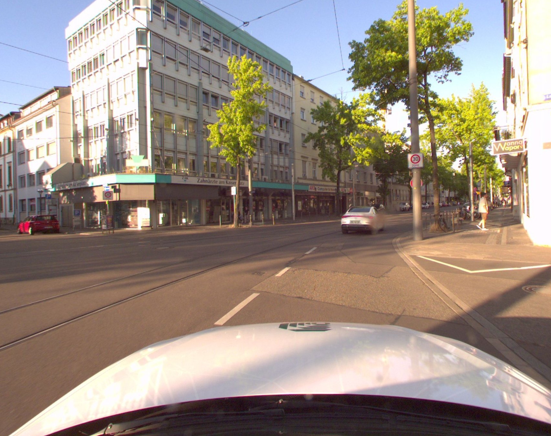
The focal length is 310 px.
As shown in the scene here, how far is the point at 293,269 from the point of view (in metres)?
7.65

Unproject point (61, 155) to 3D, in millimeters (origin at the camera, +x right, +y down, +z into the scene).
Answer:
(-21693, -6329, 33570)

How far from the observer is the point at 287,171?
129ft

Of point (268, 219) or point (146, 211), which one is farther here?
point (268, 219)

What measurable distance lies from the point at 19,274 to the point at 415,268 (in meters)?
9.52

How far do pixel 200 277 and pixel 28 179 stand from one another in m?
43.4

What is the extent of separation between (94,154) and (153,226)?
35.9ft

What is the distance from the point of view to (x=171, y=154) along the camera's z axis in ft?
86.1

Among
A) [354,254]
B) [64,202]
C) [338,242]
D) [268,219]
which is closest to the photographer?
[354,254]

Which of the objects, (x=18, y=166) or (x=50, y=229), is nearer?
(x=50, y=229)

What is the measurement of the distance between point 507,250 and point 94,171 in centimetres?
3163

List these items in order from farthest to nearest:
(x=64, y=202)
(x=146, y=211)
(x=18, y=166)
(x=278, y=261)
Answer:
(x=18, y=166)
(x=64, y=202)
(x=146, y=211)
(x=278, y=261)

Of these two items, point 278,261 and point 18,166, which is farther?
point 18,166

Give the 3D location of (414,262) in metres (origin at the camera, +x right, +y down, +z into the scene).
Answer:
(3.72, 1.16, 8.07)

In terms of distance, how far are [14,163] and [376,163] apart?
166ft

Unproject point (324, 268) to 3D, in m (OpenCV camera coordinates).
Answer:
(1.24, 1.21, 7.65)

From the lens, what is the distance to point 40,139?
36417 mm

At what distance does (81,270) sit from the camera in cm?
821

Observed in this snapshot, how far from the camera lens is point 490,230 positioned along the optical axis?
1450 centimetres

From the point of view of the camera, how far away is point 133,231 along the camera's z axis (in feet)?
76.9

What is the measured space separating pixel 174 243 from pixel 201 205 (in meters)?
14.0

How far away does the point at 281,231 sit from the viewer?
18.7m

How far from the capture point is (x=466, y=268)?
7064 millimetres
